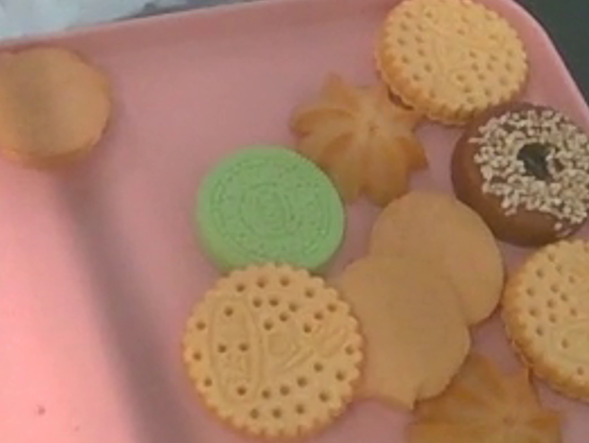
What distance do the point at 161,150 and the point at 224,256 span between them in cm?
4.1

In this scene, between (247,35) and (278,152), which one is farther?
(247,35)

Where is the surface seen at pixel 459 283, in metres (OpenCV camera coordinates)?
(0.044, 0.017, 0.287)

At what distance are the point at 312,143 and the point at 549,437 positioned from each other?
10.3cm

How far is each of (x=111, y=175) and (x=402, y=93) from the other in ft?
0.309

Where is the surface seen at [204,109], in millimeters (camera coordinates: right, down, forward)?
(-28, -34, 301)

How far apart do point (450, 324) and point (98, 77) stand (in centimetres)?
11.9

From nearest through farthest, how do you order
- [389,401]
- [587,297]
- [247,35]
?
1. [389,401]
2. [587,297]
3. [247,35]

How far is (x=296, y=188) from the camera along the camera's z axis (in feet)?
0.947

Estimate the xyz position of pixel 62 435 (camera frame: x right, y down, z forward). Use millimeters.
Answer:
(-59, 55, 245)

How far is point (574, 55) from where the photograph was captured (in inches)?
13.78

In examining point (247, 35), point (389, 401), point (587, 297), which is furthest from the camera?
point (247, 35)

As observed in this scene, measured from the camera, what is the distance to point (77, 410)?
0.249 meters

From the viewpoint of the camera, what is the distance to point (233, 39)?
315 mm

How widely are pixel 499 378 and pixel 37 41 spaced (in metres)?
0.161

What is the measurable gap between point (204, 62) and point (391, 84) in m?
0.058

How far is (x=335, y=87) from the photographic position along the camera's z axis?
1.011ft

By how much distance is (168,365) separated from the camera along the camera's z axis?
0.261 m

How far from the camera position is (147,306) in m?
0.267

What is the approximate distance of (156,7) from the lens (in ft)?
1.018

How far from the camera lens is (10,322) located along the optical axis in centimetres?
25.4
